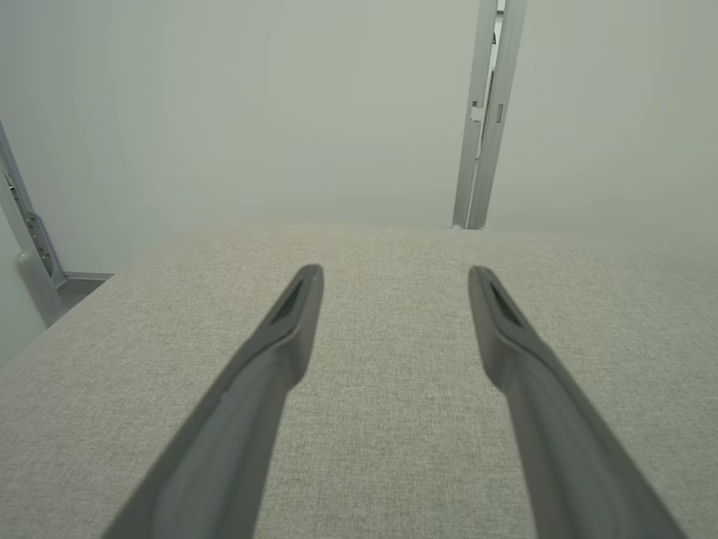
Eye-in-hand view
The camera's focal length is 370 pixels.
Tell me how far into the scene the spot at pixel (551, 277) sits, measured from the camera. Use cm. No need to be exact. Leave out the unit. 37
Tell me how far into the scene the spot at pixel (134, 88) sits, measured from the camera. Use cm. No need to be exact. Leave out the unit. 73
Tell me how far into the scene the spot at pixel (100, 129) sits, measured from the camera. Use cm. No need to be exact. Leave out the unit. 78
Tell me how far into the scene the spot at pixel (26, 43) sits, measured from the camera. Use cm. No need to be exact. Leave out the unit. 70
